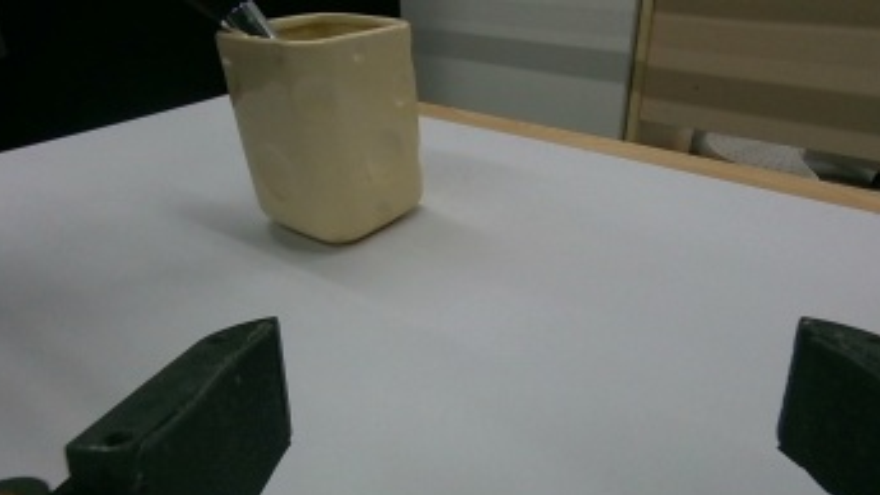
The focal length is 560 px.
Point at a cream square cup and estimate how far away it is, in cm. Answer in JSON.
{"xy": [320, 82], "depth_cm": 26.2}
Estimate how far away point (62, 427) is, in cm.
20.7
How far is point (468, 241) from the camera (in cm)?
32.2
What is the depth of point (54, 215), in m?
0.359
